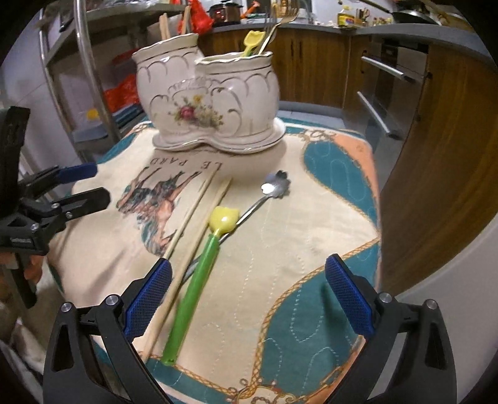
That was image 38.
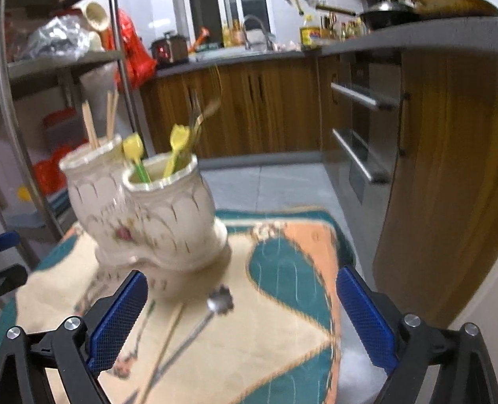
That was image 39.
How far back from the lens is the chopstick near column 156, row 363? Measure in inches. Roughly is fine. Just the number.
7
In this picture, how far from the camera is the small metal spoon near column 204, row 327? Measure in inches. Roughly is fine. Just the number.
8
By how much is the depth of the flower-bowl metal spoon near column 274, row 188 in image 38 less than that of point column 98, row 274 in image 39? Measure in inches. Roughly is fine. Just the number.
4
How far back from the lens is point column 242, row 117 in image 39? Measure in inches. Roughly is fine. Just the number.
61
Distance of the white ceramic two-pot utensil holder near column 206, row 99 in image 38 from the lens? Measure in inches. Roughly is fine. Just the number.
7
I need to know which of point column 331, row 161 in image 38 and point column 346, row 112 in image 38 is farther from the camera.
point column 346, row 112 in image 38
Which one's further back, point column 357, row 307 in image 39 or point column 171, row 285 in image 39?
point column 171, row 285 in image 39
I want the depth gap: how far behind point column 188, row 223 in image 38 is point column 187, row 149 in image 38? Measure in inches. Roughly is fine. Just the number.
3
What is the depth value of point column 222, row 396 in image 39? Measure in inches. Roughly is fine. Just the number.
6
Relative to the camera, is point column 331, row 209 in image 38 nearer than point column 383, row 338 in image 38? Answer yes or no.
No.
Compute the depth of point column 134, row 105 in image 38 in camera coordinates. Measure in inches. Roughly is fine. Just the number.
20
